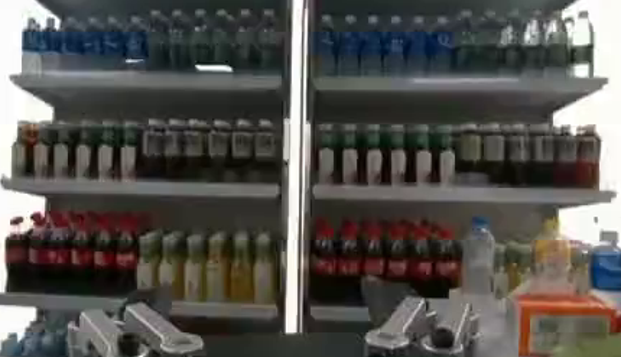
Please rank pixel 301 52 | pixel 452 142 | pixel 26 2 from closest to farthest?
1. pixel 301 52
2. pixel 452 142
3. pixel 26 2

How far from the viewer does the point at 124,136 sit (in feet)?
4.85

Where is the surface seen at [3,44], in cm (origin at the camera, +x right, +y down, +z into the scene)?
(-140.3, -61.7, 205.2)

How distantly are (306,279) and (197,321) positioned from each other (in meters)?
0.47

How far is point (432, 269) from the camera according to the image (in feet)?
4.74

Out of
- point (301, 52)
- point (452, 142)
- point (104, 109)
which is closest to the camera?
point (301, 52)

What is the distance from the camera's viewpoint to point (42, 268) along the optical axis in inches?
55.00

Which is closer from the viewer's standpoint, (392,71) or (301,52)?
(301,52)

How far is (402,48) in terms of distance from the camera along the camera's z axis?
1.55 m

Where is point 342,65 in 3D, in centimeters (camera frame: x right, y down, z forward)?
(9.8, -35.4, 153.7)

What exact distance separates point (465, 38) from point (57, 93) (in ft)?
4.50

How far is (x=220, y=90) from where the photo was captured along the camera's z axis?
151.5 cm

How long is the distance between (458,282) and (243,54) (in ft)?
3.14

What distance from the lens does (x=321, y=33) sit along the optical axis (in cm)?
149.6

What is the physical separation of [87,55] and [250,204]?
0.77m

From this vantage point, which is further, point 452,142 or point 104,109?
point 104,109

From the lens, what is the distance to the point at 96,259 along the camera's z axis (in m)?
1.40

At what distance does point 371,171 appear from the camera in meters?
1.49

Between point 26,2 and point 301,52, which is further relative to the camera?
point 26,2

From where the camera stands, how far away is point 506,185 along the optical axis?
1.55 m

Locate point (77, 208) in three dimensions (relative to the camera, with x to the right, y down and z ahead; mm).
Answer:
(-890, 115, 1735)

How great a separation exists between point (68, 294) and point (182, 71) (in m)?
0.78

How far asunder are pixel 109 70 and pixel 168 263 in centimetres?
67.5
